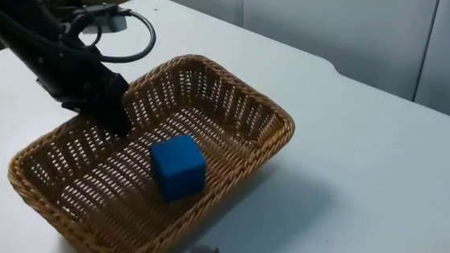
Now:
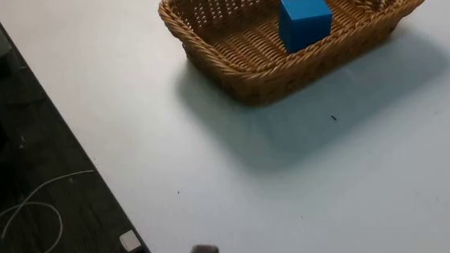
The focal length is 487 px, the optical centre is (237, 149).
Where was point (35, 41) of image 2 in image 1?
out of view
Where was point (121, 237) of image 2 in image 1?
out of view
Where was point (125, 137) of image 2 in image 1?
out of view
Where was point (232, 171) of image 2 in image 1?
out of view
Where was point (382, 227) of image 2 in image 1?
out of view
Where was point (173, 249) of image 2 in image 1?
out of view
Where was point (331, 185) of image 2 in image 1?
out of view
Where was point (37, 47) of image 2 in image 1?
out of view
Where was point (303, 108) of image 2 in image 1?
out of view
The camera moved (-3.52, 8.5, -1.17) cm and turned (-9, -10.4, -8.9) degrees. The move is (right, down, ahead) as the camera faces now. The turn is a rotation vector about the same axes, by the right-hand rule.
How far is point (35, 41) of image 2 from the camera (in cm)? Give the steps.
Same point in image 1: out of view, so can't triangulate
Estimated depth ~ 64.9 cm
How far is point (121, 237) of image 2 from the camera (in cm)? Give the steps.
Same point in image 1: out of view, so can't triangulate
Estimated depth ~ 130.0 cm
